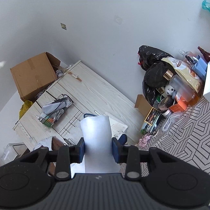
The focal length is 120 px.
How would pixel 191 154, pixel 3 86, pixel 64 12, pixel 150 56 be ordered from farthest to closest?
pixel 3 86
pixel 64 12
pixel 150 56
pixel 191 154

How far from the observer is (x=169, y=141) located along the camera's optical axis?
417 millimetres

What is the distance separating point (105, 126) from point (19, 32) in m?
1.70

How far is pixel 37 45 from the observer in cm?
144.5

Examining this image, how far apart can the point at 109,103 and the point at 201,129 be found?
1.02 m

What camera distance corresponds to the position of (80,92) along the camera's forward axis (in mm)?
1259

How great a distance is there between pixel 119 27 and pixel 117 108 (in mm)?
797

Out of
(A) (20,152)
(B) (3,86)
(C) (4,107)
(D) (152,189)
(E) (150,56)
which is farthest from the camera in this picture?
(C) (4,107)

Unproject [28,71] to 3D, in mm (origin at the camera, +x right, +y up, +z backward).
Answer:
(-869, 398, -1144)

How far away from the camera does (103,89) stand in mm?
1305

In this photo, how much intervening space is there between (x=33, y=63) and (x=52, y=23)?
52.6 centimetres

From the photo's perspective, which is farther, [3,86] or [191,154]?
[3,86]

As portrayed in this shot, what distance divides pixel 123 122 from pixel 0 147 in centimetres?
197.5

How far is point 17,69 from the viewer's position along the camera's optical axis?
3.571 feet

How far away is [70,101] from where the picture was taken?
111.2 cm

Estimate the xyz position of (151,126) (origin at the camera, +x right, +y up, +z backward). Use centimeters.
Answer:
(27.1, -12.3, -65.5)

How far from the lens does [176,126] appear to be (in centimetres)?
45.0

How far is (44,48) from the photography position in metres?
1.60

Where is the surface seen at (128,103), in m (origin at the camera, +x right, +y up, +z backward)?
(0.253, 0.023, -1.277)

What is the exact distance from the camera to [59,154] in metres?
0.08

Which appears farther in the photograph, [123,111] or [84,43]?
[123,111]

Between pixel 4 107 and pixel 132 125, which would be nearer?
pixel 132 125

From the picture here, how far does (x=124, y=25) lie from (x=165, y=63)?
1.178ft
